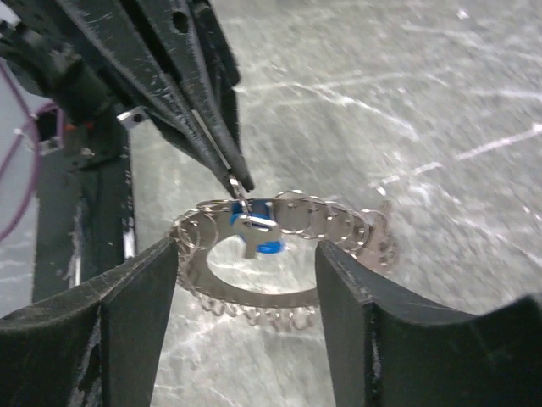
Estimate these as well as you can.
Distance (the point at <535, 337>, the point at <227, 136>) (cm) = 14.8
closer one (the point at <341, 320>, the point at <253, 238>) = point at <341, 320>
which farther the point at <227, 136> or the point at <472, 232> = point at <472, 232>
deeper object, the point at <500, 233> vs the point at <535, 337> = point at <500, 233>
range the point at <472, 232> to the point at <251, 36> (cm) = 36.9
lens-to-point at <251, 36> distance (cm) = 49.9
point-to-point distance the point at <341, 320>–the point at <253, 238> (cm) = 9.2
